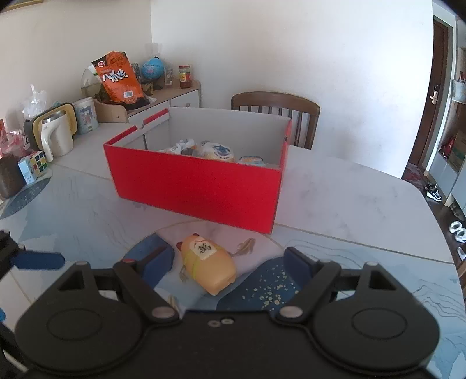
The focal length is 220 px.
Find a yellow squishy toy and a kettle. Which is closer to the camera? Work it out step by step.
Yellow squishy toy: at (207, 267), depth ≈ 21.5 cm
Kettle: at (57, 134), depth ≈ 47.5 cm
Depths: 21.5 < 47.5
Closer: yellow squishy toy
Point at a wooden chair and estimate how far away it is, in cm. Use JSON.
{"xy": [277, 101], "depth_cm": 98.8}
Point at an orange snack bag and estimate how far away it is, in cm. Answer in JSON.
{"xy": [119, 79], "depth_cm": 65.2}
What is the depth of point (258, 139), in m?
0.43
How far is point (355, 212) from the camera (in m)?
0.34
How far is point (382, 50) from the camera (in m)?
0.65
